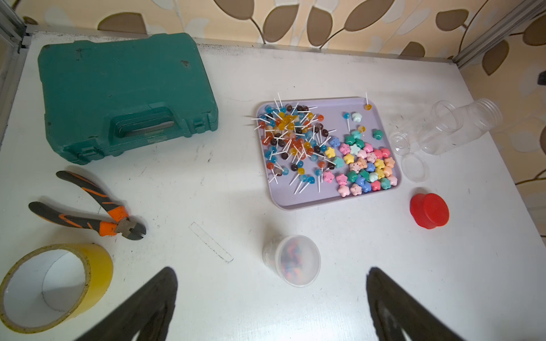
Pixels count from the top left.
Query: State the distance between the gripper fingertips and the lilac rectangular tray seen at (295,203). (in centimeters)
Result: Approx. 27.8 cm
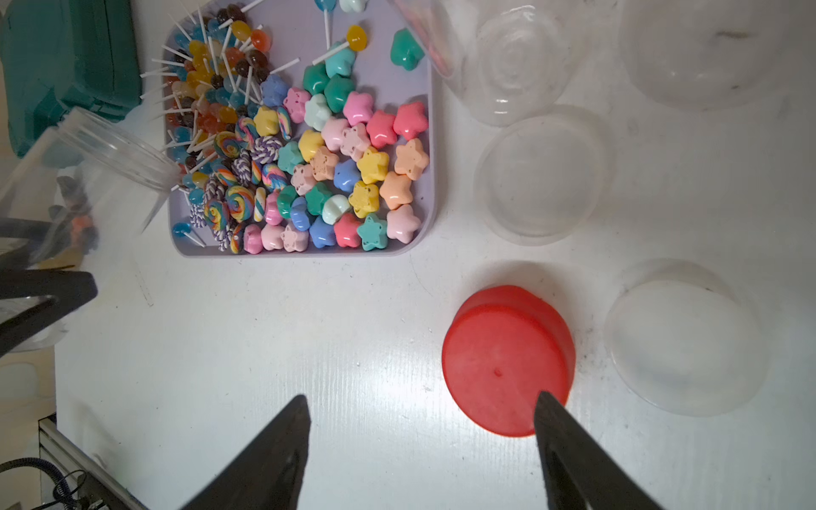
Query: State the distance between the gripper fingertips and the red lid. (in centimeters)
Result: Approx. 6.6 cm
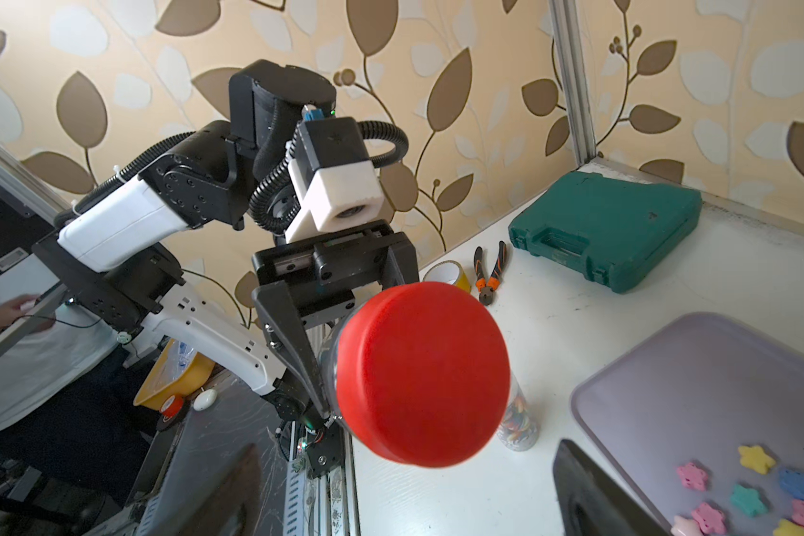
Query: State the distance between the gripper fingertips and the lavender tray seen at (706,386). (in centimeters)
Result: Approx. 43.4 cm
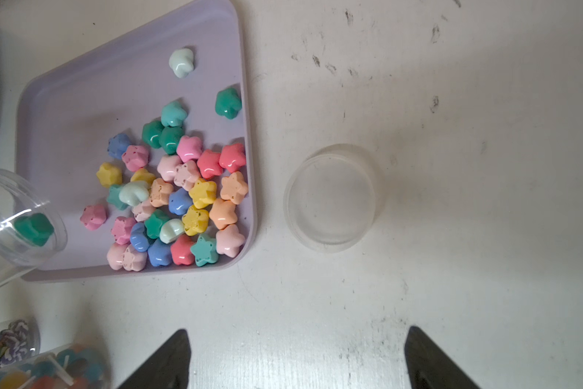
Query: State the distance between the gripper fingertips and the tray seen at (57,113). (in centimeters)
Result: Approx. 37.9 cm
